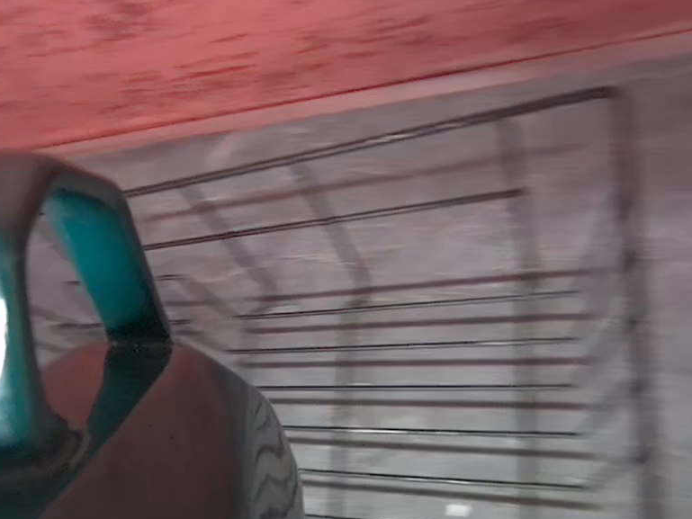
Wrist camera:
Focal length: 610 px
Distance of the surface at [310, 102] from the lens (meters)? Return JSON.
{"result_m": 0.529}

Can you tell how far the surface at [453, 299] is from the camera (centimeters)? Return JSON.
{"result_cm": 40.9}

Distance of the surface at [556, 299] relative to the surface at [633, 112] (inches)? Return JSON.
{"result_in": 4.9}

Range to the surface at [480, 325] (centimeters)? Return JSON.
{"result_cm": 39.7}

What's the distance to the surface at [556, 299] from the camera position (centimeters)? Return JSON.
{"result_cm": 38.6}

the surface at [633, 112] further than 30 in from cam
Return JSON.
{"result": false}

